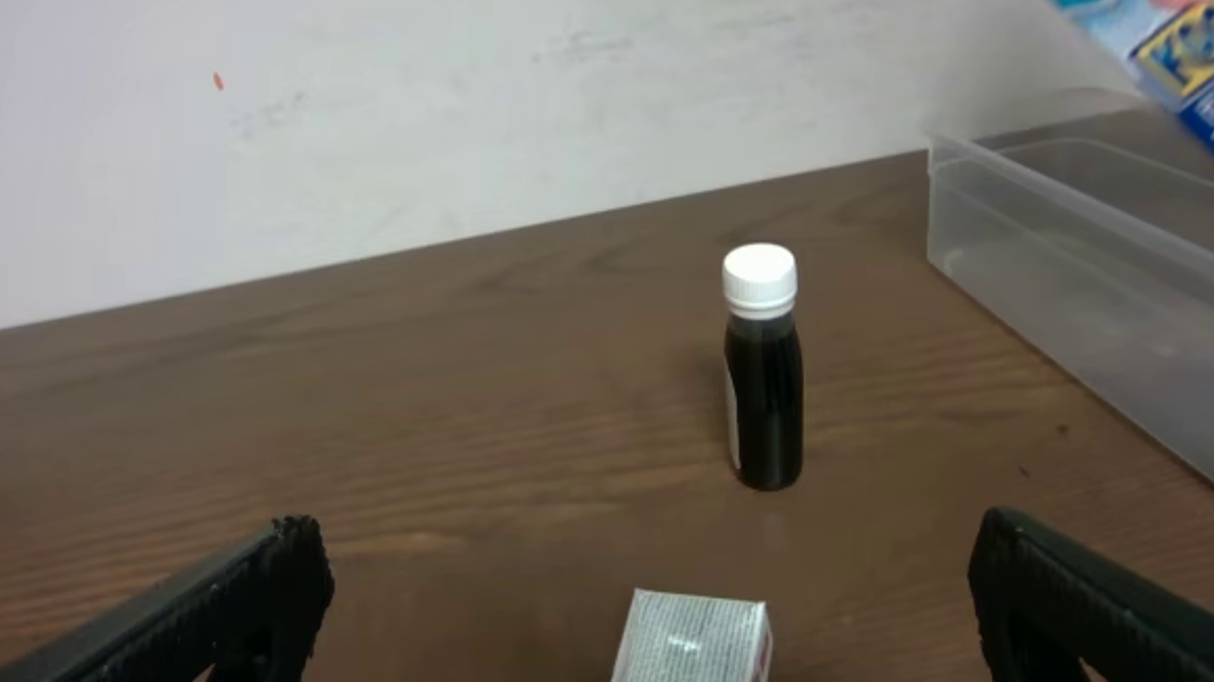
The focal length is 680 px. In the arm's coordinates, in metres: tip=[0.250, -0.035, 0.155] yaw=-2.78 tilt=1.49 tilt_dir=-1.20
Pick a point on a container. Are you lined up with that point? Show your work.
Container: at (1099, 235)
Spot straight below the gripper: below the image
Offset right in the image ≈ 0.208 m
Offset up in the image ≈ 0.222 m
Image right, in the arm's axes = (cos(yaw), sin(yaw)) = (cos(-2.78), sin(-2.78)) = (-0.935, -0.354)
Image up, in the arm's axes = (-sin(yaw), cos(yaw)) = (0.354, -0.935)
Move = offset right · image right + offset up · image up = 0.208 · (-0.935, -0.354) + 0.222 · (0.354, -0.935) = (-0.116, -0.281) m
Target = tip + move = (0.250, -0.035) + (-0.116, -0.281) = (0.134, -0.316) m
Length of the move = √((-0.116)² + (-0.281)²) = 0.304 m
Lined up (within 0.02 m)? 0.304 ≥ 0.02, so no
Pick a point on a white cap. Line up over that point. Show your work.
White cap: at (760, 264)
Spot straight below the gripper: below the image
Offset right in the image ≈ 0.046 m
Offset up in the image ≈ 0.183 m
Image right, in the arm's axes = (cos(yaw), sin(yaw)) = (cos(-2.78), sin(-2.78)) = (-0.935, -0.354)
Image up, in the arm's axes = (-sin(yaw), cos(yaw)) = (0.354, -0.935)
Move = offset right · image right + offset up · image up = 0.046 · (-0.935, -0.354) + 0.183 · (0.354, -0.935) = (0.022, -0.187) m
Target = tip + move = (0.250, -0.035) + (0.022, -0.187) = (0.272, -0.222) m
Length of the move = √(0.022² + (-0.187)²) = 0.188 m
Already lined up (within 0.02 m)? 0.188 ≥ 0.02, so no
